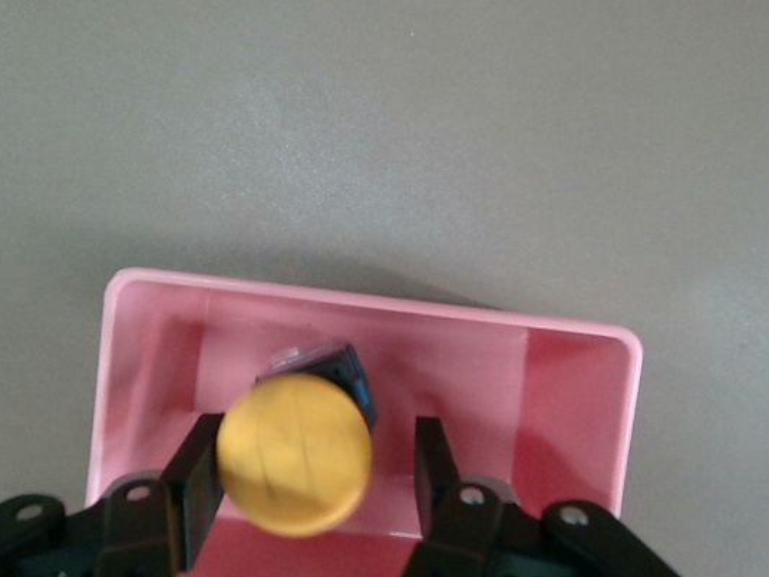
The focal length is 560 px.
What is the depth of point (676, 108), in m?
0.218
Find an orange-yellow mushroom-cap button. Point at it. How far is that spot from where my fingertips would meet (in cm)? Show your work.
Where the fingertips would meet: at (324, 447), depth ≈ 16.4 cm
Orange-yellow mushroom-cap button: at (294, 454), depth ≈ 13.2 cm
Ahead = object depth - fingertip depth = 13.2 - 16.4 = -3.2 cm
Right of the fingertips ≈ -0.5 cm
Down from the fingertips ≈ -1.0 cm
Distance = √(ahead² + right² + down²) = √((-3.2)² + (-0.5)² + (-1.0)²) = 3.4 cm
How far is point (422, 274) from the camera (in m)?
0.218
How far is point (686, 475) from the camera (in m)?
0.221
